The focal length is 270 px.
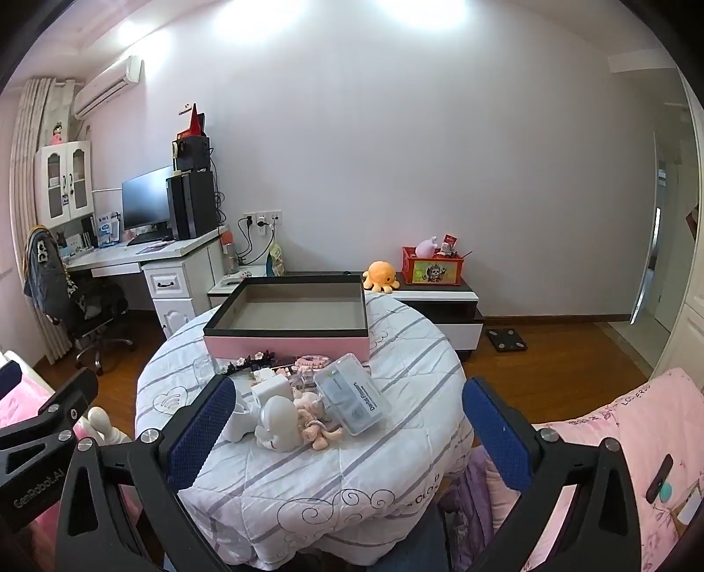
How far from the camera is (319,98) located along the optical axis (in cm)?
122.8

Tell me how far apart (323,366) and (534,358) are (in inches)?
65.10

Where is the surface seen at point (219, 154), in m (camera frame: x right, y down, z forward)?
(-0.789, -0.906, 1.364)

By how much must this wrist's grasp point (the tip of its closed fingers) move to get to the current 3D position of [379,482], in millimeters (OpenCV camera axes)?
(34, 155, 110)

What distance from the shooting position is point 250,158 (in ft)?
4.543

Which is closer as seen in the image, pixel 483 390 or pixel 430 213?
pixel 483 390

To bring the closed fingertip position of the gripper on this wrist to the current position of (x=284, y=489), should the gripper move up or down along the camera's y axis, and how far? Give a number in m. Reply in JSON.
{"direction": "down", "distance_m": 0.160}

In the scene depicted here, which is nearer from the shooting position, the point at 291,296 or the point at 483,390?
the point at 483,390

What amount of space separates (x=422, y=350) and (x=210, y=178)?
1515mm

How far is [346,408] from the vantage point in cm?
29.4

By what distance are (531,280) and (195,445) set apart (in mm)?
2123

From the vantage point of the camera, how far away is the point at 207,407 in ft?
0.272

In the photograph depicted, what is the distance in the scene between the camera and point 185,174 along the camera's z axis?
1.121 meters

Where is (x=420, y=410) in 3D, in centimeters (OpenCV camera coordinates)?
(9.6, 14.3, 32.7)

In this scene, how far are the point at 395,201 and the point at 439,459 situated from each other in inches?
57.17

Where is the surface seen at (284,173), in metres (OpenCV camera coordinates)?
(-0.362, -0.748, 1.430)

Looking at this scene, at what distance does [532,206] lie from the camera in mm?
1428

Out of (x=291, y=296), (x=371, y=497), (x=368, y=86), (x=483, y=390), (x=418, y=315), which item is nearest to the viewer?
(x=483, y=390)

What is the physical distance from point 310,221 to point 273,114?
717 mm

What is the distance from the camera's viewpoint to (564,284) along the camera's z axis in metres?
1.647

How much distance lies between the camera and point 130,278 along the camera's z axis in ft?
5.758

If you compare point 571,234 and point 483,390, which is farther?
point 571,234

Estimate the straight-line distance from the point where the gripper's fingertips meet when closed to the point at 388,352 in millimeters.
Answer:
328

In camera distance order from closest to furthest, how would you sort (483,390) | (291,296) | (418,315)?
(483,390) < (418,315) < (291,296)

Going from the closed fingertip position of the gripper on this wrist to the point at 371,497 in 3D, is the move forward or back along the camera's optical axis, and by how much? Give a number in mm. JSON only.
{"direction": "forward", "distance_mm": 97}

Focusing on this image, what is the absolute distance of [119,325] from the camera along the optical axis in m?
1.649

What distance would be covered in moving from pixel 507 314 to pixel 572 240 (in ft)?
2.653
